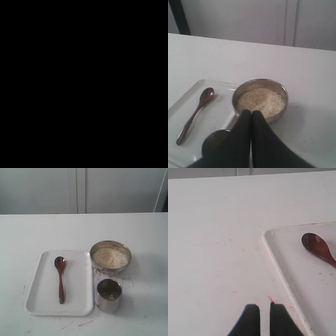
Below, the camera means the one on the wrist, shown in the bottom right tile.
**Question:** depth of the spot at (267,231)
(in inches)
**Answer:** 20.3 inches

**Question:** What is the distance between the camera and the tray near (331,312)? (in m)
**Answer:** 0.361 meters

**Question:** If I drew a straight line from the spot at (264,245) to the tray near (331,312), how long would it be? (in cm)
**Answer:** 17.5 centimeters

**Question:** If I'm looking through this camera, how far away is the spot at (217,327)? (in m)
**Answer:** 0.334 meters

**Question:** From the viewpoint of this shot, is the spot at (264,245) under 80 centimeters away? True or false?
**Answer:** True

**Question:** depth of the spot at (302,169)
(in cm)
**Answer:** 98.4 centimeters

